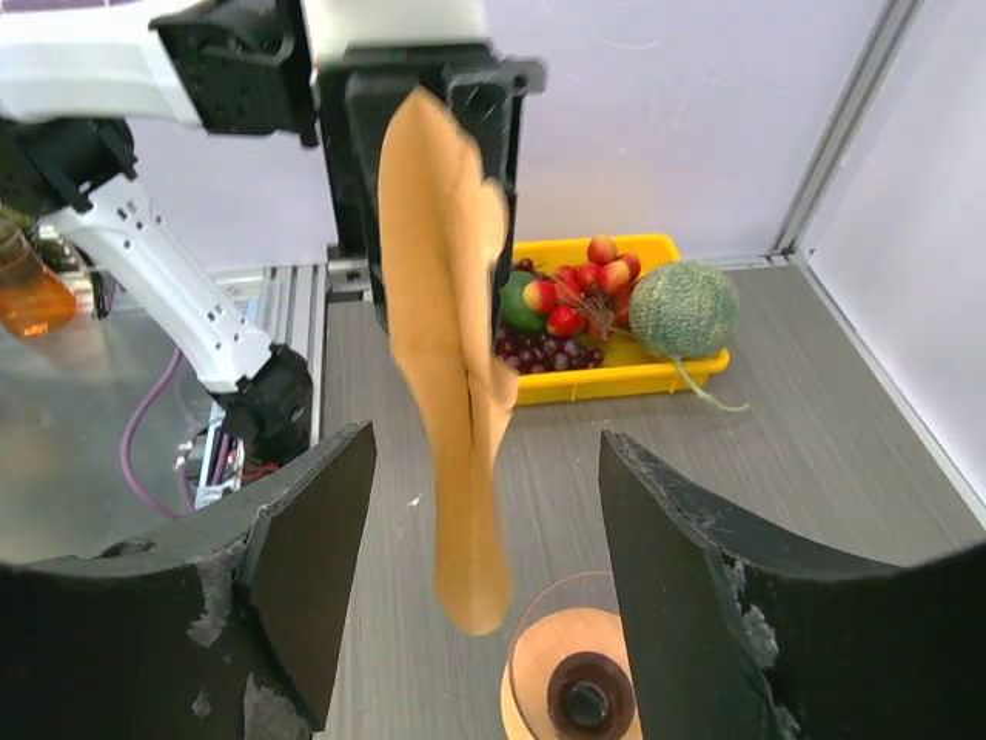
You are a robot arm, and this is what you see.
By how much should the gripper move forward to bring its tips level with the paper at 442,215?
3.1 cm or so.
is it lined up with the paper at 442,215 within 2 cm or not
nope
